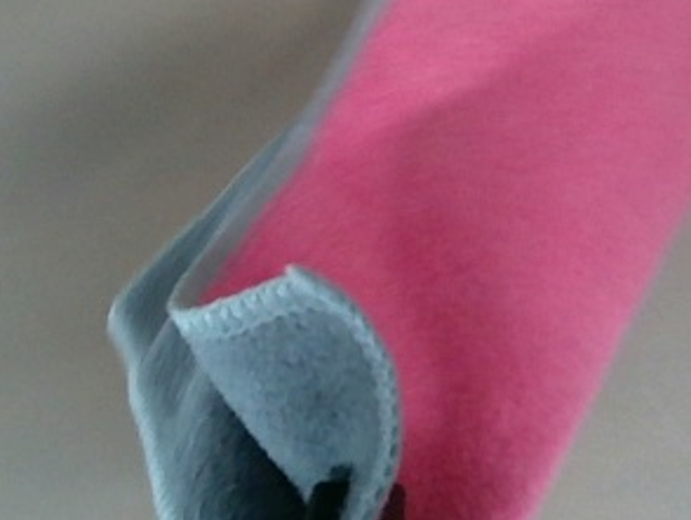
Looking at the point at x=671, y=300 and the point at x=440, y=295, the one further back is the point at x=671, y=300.
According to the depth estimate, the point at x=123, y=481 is 57.2 cm from the camera.
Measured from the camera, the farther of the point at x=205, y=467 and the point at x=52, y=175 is the point at x=52, y=175.
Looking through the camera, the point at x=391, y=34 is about 31.0 cm away.
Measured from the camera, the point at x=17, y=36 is 39.0 cm away.
